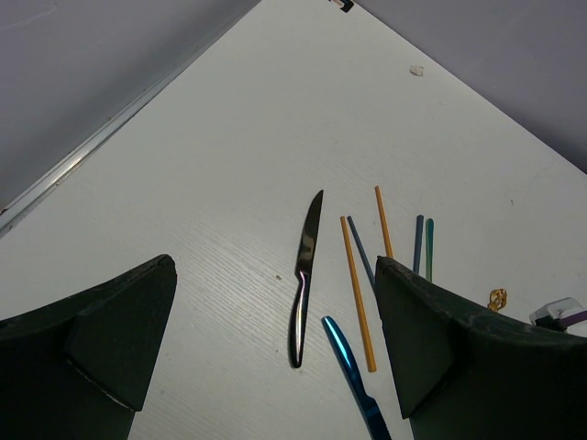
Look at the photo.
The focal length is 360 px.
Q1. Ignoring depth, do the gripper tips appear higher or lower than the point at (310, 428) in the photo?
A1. higher

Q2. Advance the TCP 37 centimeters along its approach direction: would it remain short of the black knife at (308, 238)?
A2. no

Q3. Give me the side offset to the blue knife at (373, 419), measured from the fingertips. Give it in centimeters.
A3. 10.0 centimeters to the right

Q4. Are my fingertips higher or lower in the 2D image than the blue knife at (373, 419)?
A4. higher

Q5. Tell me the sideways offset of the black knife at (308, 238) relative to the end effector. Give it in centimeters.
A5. 3.1 centimeters to the right

